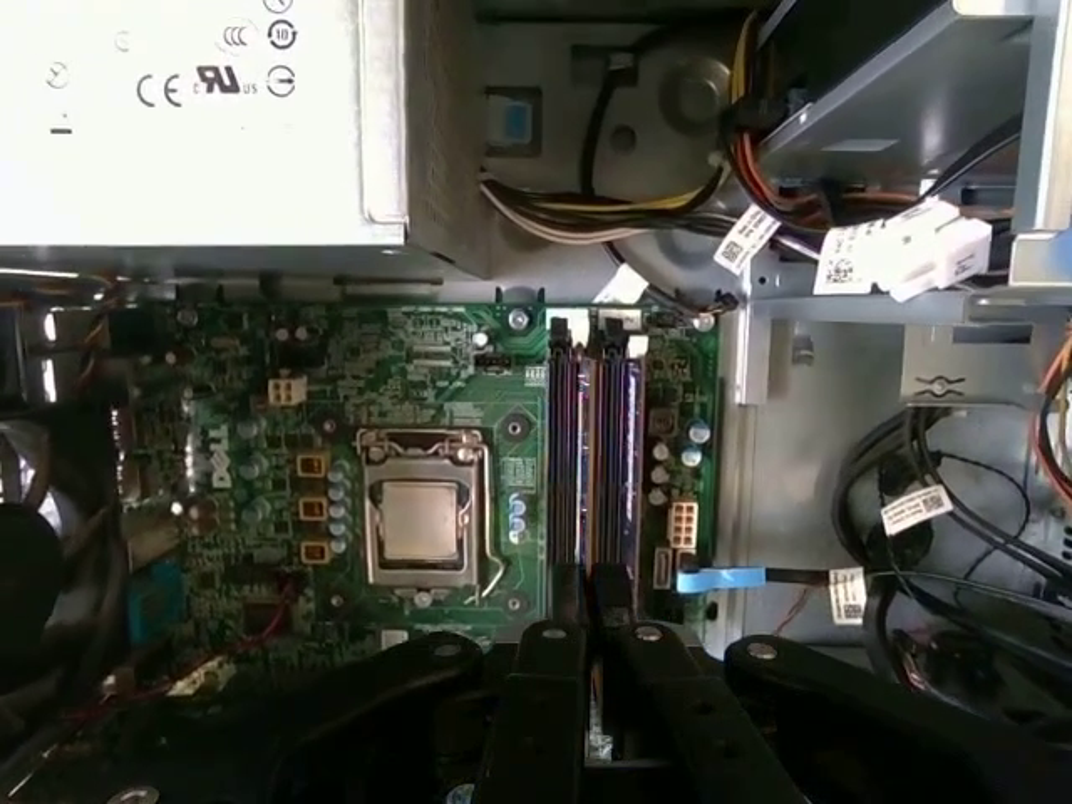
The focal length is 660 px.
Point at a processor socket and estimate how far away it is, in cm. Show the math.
Position in the image: (426, 481)
Edge pixels: (423, 429), (436, 588)
Apparent size = sqrt((436 - 423)^2 + (588 - 429)^2) = 160 px
Actual size ≈ 6.6 cm
Depth = focal length * actual size / apparent size = 660 * 6.6 / 160 = 27.2 cm
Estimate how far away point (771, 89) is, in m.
0.203
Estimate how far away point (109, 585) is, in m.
0.221
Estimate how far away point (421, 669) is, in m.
0.103
